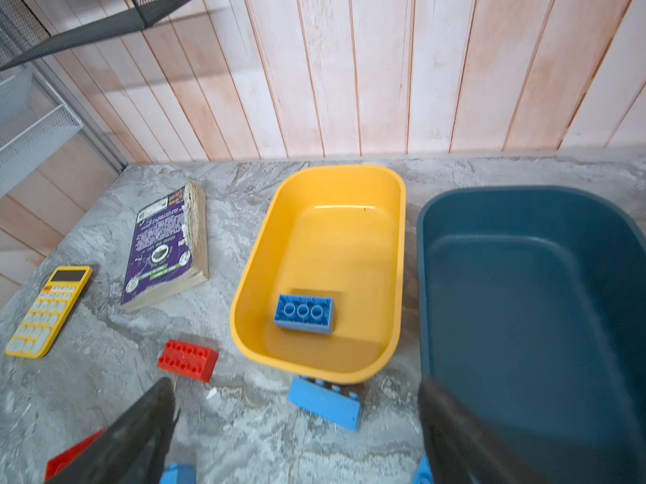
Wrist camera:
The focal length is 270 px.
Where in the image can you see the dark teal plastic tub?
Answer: (514,301)
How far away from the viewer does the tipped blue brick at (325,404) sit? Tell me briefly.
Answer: Approximately 9.4 inches.
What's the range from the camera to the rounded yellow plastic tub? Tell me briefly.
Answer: Depth: 12.1 inches.
